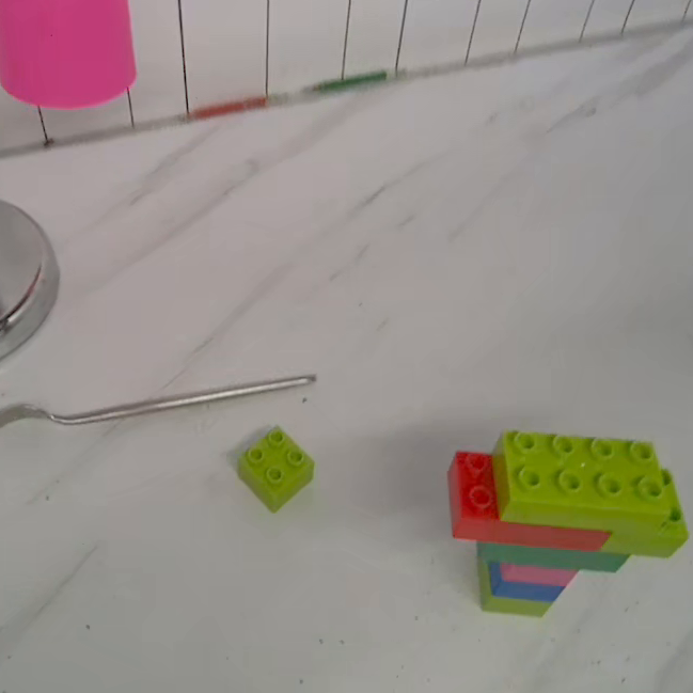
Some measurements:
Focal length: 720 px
Looking at this picture, how long is the wider lime brick at (589, 483)? Measure in millimetres. No need to be exact. Return JSON.
=> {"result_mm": 77}
